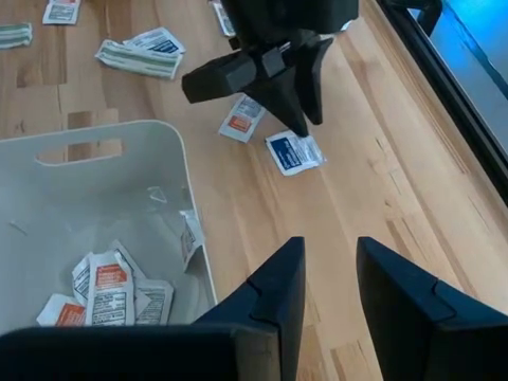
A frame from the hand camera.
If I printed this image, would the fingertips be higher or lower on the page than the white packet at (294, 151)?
lower

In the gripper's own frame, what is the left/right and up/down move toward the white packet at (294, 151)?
1.9 centimetres to the left; 3.1 centimetres down

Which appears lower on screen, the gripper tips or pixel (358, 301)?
pixel (358, 301)

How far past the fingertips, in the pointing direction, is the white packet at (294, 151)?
24.7 centimetres

